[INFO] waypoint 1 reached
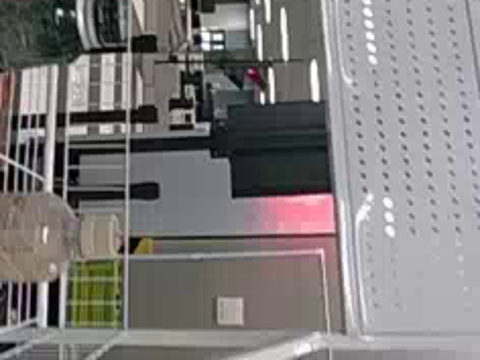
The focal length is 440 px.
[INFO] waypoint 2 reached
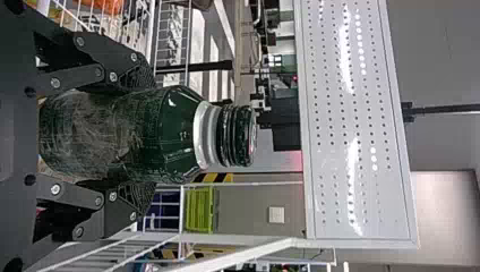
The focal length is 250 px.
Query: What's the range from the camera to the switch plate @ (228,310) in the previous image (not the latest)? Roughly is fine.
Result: 207 centimetres
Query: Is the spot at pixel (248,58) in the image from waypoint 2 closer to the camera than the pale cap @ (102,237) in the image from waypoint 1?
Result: No
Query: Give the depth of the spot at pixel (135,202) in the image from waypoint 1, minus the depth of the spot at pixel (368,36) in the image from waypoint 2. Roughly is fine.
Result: 169 centimetres
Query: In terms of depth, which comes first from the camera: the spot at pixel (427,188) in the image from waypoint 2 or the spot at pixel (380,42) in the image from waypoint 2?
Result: The spot at pixel (380,42) in the image from waypoint 2
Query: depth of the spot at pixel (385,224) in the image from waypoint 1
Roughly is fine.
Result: 52 centimetres
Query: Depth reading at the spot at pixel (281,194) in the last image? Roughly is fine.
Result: 205 centimetres
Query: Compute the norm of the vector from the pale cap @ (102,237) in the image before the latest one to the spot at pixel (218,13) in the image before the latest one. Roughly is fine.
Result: 1059 centimetres
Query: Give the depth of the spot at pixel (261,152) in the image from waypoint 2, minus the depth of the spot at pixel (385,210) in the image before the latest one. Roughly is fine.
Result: 167 centimetres
